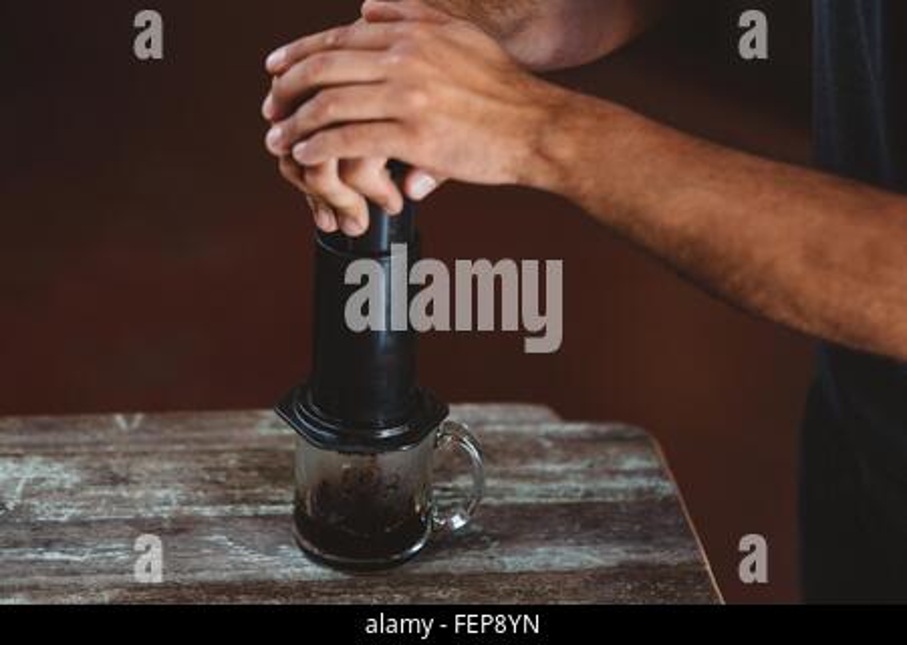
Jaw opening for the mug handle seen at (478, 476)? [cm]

3.5 cm

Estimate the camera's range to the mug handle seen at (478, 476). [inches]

52.6 in

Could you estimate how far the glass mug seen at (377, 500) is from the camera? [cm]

132.2 cm

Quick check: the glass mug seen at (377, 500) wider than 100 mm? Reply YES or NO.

NO

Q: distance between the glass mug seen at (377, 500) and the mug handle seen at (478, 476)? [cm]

6.5 cm

